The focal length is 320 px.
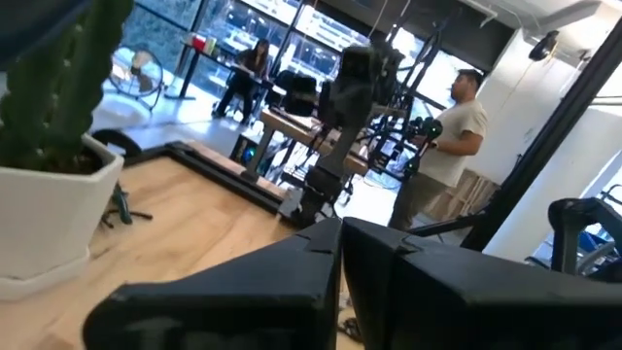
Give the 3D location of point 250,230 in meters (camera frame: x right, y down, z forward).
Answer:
(-0.128, 0.108, 0.641)

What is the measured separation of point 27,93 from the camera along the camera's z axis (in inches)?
10.53

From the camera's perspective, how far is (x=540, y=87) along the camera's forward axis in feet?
14.255

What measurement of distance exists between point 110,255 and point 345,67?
1.351 feet

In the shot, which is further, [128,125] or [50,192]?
[128,125]

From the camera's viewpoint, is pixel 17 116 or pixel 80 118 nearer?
pixel 17 116

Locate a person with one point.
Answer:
(457,127)

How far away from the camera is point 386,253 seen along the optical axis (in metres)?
0.074

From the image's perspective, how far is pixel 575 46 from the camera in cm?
400.3

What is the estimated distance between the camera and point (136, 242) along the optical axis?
458mm

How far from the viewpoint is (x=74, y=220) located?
12.22 inches

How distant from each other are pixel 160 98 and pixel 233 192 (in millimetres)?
4093

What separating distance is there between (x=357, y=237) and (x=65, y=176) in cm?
30.6

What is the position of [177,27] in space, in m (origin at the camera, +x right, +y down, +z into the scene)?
(-1.984, -2.196, 4.562)

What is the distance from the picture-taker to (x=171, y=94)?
4.459 metres

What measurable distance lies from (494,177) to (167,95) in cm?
487.2

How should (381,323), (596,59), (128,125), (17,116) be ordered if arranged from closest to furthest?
(381,323) → (17,116) → (596,59) → (128,125)

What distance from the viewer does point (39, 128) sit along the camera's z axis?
10.96 inches
